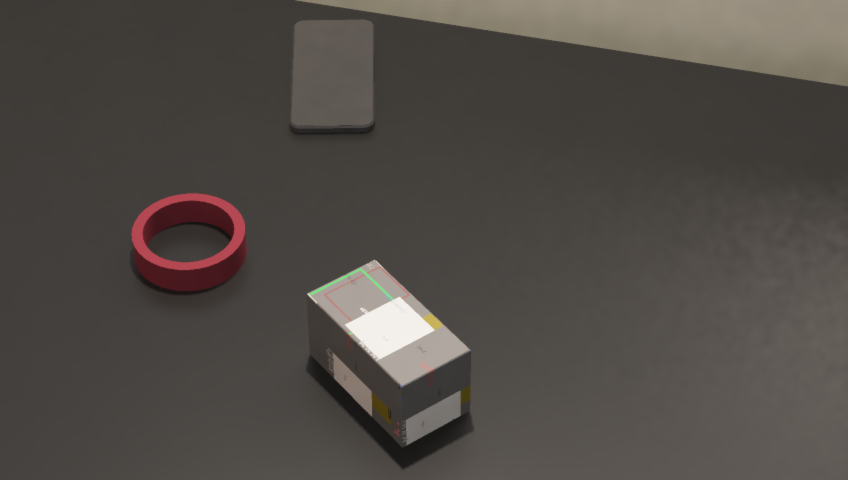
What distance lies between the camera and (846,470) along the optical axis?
5.792 feet

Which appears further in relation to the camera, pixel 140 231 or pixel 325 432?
pixel 140 231

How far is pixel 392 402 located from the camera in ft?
5.784

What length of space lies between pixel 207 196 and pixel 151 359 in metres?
0.174

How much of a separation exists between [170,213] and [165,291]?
0.267 feet

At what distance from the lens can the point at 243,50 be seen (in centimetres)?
214.7

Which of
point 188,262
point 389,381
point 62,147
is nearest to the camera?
point 389,381

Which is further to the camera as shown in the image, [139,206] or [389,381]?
[139,206]

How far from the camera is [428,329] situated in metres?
1.782

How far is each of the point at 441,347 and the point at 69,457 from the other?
296 mm

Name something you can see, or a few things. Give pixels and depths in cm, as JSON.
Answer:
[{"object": "phone", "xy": [332, 76], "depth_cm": 210.5}]

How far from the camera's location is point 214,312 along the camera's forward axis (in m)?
1.893

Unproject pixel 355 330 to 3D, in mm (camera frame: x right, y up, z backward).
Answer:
(-52, -69, -1781)

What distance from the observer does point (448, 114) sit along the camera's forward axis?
2.078 meters

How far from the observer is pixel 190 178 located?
2.015 meters

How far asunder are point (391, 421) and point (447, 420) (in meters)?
0.048

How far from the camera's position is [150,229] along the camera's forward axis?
76.83 inches

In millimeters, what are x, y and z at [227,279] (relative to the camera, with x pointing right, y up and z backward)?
(-162, -33, -1921)
